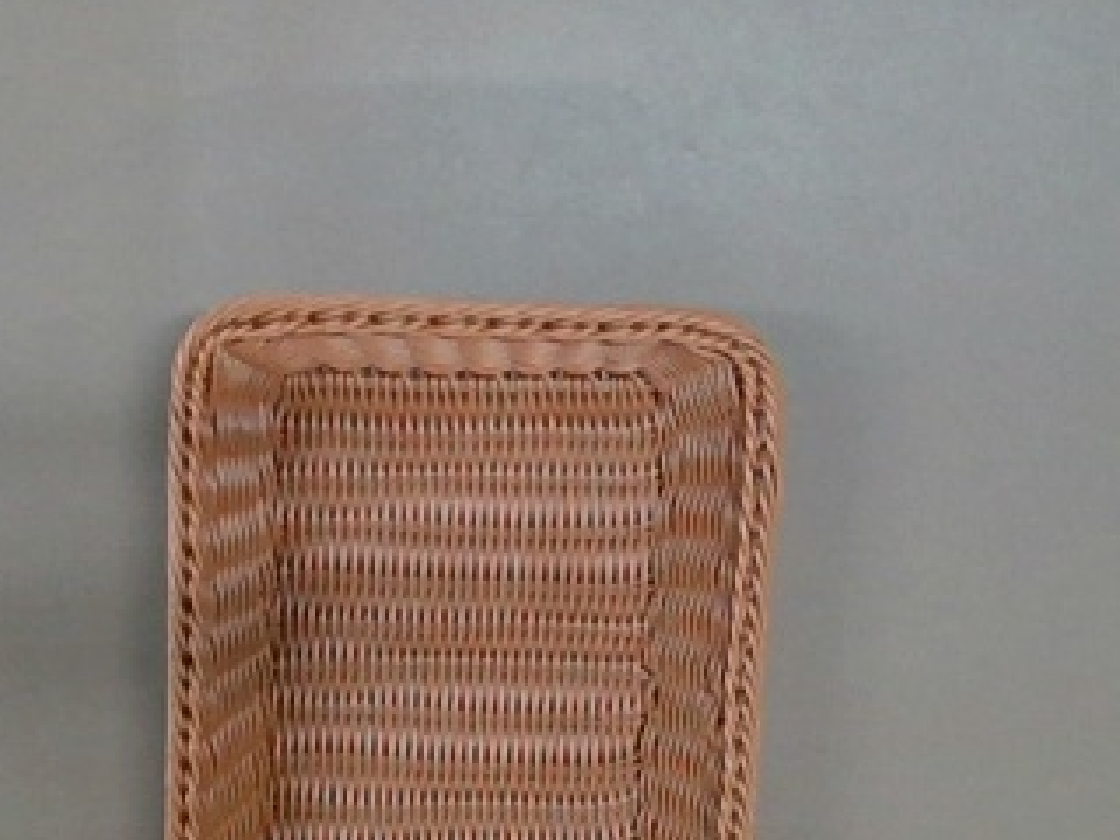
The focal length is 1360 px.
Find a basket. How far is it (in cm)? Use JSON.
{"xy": [470, 530], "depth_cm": 60.3}
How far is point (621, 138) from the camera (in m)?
0.585
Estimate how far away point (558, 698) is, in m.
0.612
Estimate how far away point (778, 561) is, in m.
0.609
